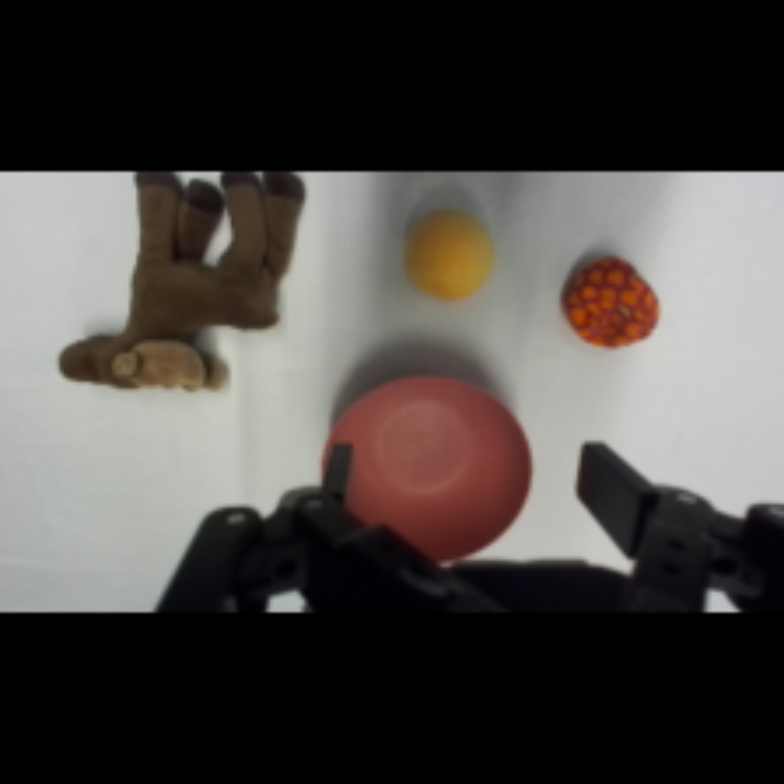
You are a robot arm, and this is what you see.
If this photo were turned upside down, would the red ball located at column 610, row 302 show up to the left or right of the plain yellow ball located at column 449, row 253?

Left.

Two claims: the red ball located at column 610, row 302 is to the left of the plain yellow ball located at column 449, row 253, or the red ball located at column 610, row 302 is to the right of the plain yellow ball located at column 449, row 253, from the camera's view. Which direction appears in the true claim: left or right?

Right.

